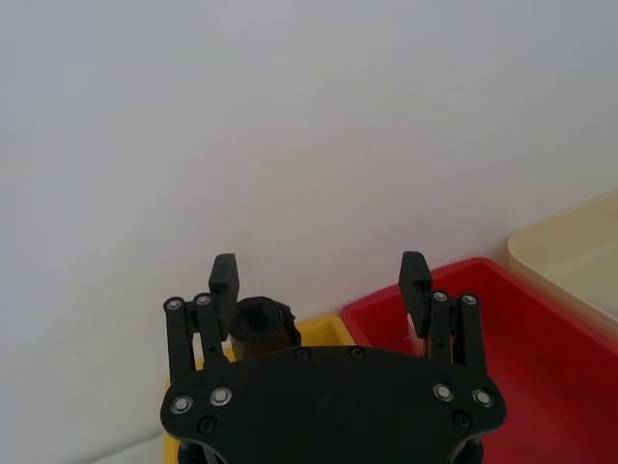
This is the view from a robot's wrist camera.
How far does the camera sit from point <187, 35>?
26.3 centimeters
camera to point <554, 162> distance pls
43.7 centimeters
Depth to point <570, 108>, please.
41.7 centimeters
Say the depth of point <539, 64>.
37.8 centimeters
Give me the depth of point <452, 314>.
14.7 centimeters
